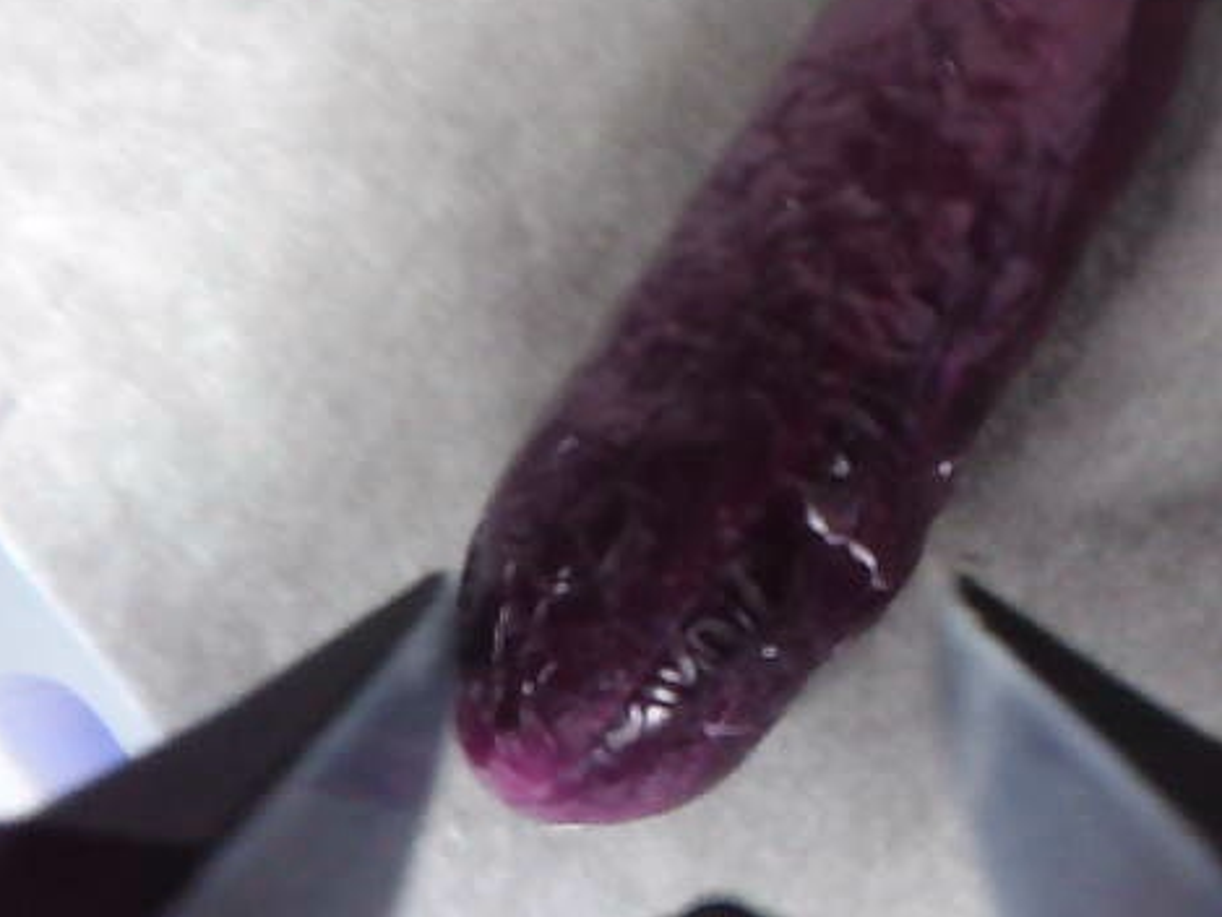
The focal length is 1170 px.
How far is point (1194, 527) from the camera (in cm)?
13.3
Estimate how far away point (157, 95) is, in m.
0.189
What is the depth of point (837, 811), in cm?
14.5
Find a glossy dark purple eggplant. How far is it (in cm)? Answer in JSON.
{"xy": [725, 493], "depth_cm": 11.2}
